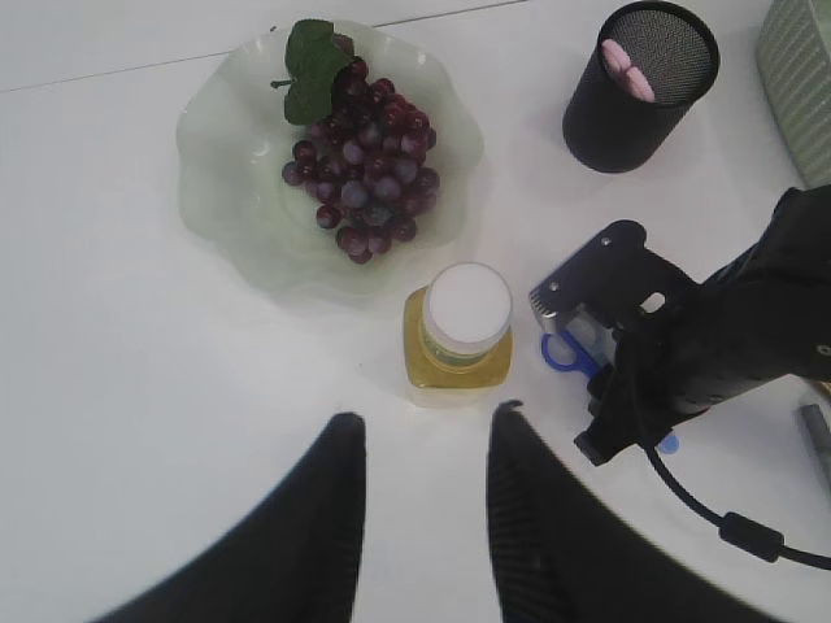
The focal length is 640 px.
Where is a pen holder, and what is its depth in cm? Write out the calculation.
Location: (653, 64)
Endpoints: (595, 51), (677, 123)
Apparent size = √((677 - 595)² + (123 - 51)²) = 109 px
True size ≈ 7.7 cm
Distance from the camera = focal length · true size / apparent size = 640 · 7.7 / 109 = 45.2 cm
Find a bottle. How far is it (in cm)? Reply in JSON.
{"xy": [457, 318], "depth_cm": 27.9}
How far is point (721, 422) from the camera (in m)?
0.47
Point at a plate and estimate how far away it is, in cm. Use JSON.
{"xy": [235, 139], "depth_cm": 49.5}
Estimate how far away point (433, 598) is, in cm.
44.1
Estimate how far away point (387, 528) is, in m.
0.45
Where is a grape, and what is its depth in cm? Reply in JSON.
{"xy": [292, 178], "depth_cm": 49.0}
